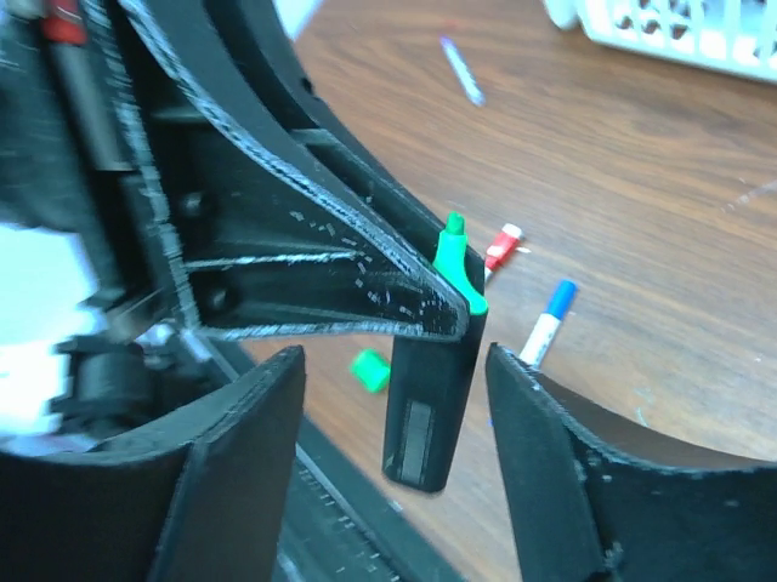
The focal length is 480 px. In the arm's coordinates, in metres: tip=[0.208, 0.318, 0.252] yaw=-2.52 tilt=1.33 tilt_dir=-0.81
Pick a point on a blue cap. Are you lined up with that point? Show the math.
Blue cap: at (562, 300)
Going straight down, the gripper lands at: (396, 357)
Gap right in the image ≈ 0.023 m
Gap up in the image ≈ 0.101 m
Image right, in the arm's axes = (cos(yaw), sin(yaw)) = (cos(-2.52), sin(-2.52)) = (-0.813, -0.582)
Image up, in the arm's axes = (-sin(yaw), cos(yaw)) = (0.582, -0.813)
Move = gap right × image right + gap up × image up = 0.023 × (-0.813, -0.582) + 0.101 × (0.582, -0.813) = (0.040, -0.095) m
New position = tip + move = (0.208, 0.318) + (0.040, -0.095) = (0.248, 0.223) m
Distance to move = √(0.040² + (-0.095)²) = 0.103 m
Lined up (within 0.02 m)? 0.103 ≥ 0.02, so no
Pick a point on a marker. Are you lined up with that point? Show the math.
Marker: at (549, 321)
Going straight down, the gripper lands at: (396, 357)
Gap right in the image ≈ 0.012 m
Gap up in the image ≈ 0.086 m
Image right, in the arm's axes = (cos(yaw), sin(yaw)) = (cos(-2.52), sin(-2.52)) = (-0.813, -0.582)
Image up, in the arm's axes = (-sin(yaw), cos(yaw)) = (0.582, -0.813)
Move = gap right × image right + gap up × image up = 0.012 × (-0.813, -0.582) + 0.086 × (0.582, -0.813) = (0.040, -0.077) m
New position = tip + move = (0.208, 0.318) + (0.040, -0.077) = (0.248, 0.241) m
Distance to move = √(0.040² + (-0.077)²) = 0.087 m
Lined up (within 0.02 m)? 0.087 ≥ 0.02, so no
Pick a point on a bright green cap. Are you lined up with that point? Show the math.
Bright green cap: at (370, 369)
Going straight down, the gripper lands at: (396, 357)
Gap right in the image ≈ -0.138 m
Gap up in the image ≈ 0.066 m, after correcting for the viewing angle (in raw pixels, the point is below the landing spot)
Image right, in the arm's axes = (cos(yaw), sin(yaw)) = (cos(-2.52), sin(-2.52)) = (-0.813, -0.582)
Image up, in the arm's axes = (-sin(yaw), cos(yaw)) = (0.582, -0.813)
Move = gap right × image right + gap up × image up = -0.138 × (-0.813, -0.582) + 0.066 × (0.582, -0.813) = (0.151, 0.027) m
New position = tip + move = (0.208, 0.318) + (0.151, 0.027) = (0.359, 0.345) m
Distance to move = √(0.151² + 0.027²) = 0.153 m
Lined up (within 0.02 m)? 0.153 ≥ 0.02, so no
